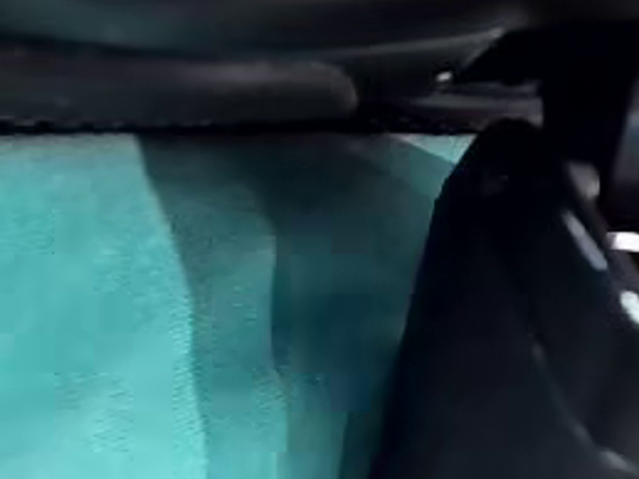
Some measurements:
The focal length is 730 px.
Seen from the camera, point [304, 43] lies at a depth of 6 cm.
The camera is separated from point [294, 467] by 8 cm.
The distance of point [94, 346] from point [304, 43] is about 4 cm.
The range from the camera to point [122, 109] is 7 cm.
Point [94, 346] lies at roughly 7 cm from the camera.
